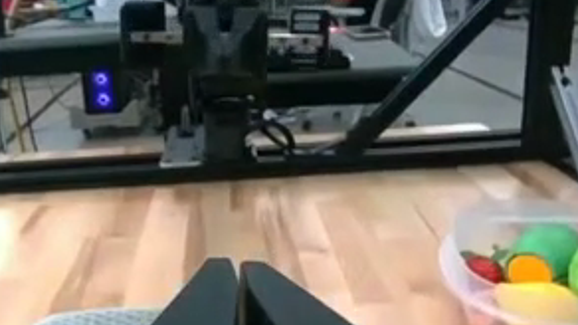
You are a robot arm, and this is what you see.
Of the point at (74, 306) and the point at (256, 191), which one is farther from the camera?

the point at (256, 191)

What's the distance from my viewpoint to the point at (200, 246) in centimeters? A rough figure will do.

approximately 59 cm

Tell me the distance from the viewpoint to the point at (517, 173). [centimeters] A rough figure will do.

approximately 76 cm

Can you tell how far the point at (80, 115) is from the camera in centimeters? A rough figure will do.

approximately 335 cm

